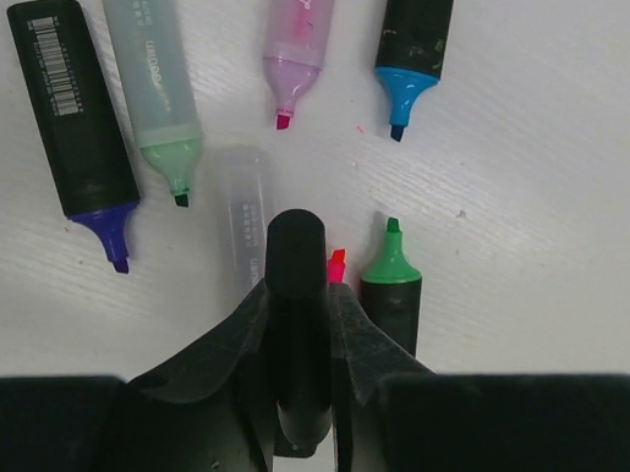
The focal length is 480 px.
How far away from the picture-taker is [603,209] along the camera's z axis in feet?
0.76

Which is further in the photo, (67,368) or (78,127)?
(67,368)

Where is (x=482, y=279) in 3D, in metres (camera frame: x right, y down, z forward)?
(0.081, 0.021, 0.229)

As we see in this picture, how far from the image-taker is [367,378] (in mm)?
75

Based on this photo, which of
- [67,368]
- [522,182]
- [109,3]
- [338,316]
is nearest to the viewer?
[338,316]

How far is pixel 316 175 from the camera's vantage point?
0.20 meters

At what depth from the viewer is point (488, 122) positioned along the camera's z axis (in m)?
0.21

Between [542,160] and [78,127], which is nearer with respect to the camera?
[78,127]

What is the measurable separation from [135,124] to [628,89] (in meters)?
0.22

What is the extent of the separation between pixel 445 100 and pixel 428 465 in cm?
19.8

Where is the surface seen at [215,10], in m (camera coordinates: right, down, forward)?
(-0.038, -0.086, 0.183)

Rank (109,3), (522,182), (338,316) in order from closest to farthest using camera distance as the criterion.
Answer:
1. (338,316)
2. (109,3)
3. (522,182)

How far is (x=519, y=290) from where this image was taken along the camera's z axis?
0.766ft

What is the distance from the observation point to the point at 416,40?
184 mm

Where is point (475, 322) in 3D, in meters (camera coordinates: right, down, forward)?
(0.079, 0.042, 0.233)

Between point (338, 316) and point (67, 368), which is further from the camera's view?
point (67, 368)

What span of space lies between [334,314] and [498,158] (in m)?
0.14

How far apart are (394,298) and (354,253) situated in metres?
0.03

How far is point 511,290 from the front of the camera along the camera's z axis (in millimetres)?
233

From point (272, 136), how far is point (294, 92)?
20 millimetres

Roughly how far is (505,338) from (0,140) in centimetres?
23.8

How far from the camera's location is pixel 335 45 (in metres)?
0.19

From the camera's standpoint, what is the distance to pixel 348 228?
0.21 m
